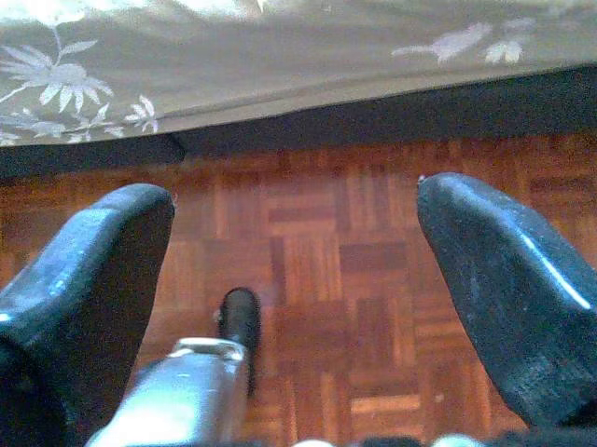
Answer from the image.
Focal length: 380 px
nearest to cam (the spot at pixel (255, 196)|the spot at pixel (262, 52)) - the spot at pixel (262, 52)
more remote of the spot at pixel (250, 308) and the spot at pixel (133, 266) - the spot at pixel (250, 308)
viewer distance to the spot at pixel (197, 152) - 687 mm
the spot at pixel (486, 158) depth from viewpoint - 704 mm
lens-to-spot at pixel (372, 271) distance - 690 mm
